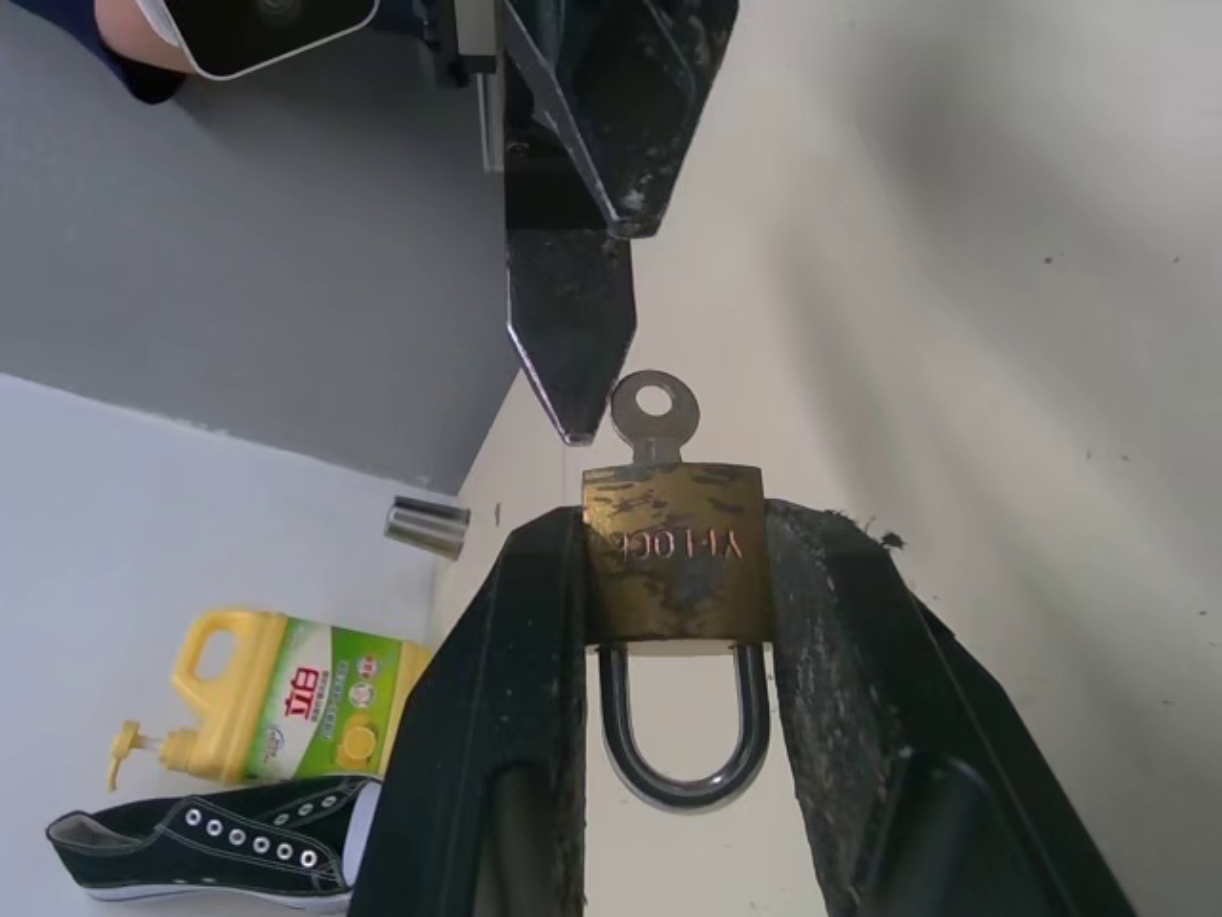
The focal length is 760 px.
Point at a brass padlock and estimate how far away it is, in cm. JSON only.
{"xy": [676, 543], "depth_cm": 9.0}
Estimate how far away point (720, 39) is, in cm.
7.1
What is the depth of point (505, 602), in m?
0.073
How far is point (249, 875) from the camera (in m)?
0.438
